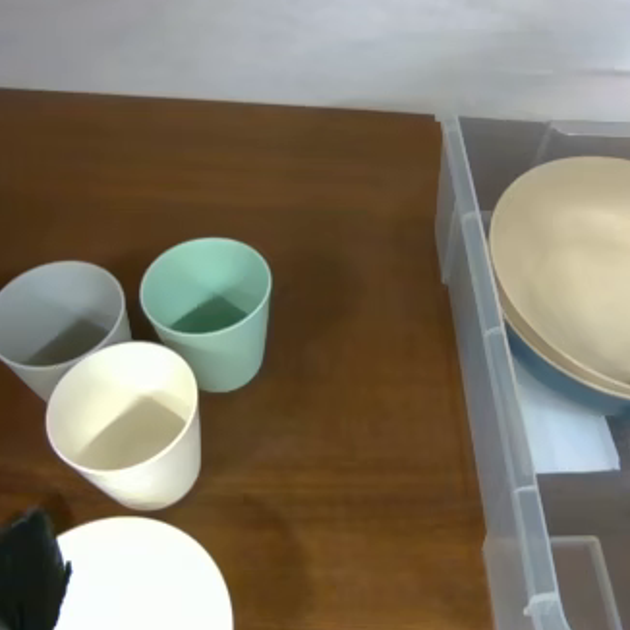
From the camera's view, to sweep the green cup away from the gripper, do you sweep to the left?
yes
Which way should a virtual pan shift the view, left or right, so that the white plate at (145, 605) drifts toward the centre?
left
